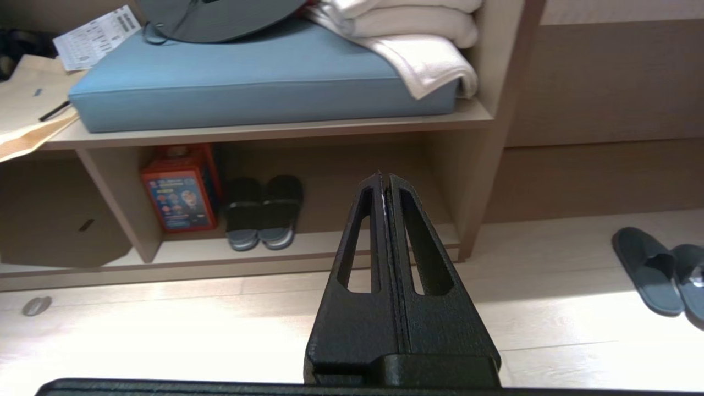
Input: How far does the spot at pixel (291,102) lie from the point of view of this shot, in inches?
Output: About 26.3 inches.
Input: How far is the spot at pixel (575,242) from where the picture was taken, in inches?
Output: Approximately 39.9 inches.
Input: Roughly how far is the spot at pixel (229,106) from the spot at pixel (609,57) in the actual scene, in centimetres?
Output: That's roughly 122.4 centimetres.
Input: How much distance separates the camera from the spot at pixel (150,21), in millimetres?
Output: It's about 768 millimetres away.
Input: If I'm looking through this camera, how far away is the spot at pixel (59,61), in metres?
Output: 0.899 metres from the camera.
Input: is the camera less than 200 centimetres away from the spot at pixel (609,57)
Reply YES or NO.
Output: YES
